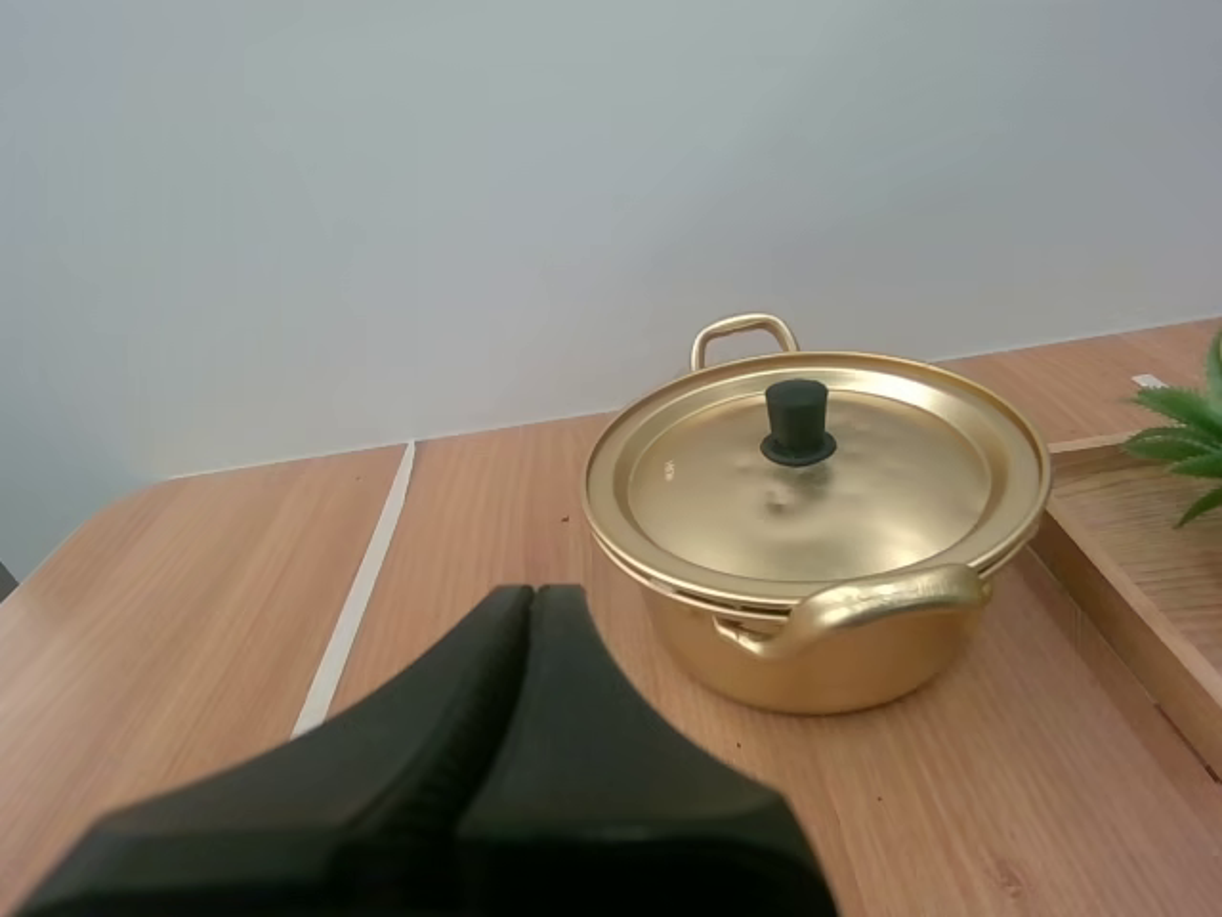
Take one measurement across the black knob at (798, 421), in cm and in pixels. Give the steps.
Actual span: about 3.3 cm
Opposite edges: (798, 379), (798, 467)
Span in the image = 467 - 379 = 88 px
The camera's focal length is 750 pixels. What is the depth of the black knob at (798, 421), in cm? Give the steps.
Depth = focal length * actual span / span in the image = 750 * 3.3 / 88 = 28.1 cm
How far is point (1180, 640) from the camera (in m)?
0.246
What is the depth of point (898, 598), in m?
0.191
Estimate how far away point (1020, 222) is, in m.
0.451
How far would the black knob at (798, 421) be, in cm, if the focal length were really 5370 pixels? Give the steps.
Depth = focal length * actual span / span in the image = 5370 * 3.3 / 88 = 201.4 cm
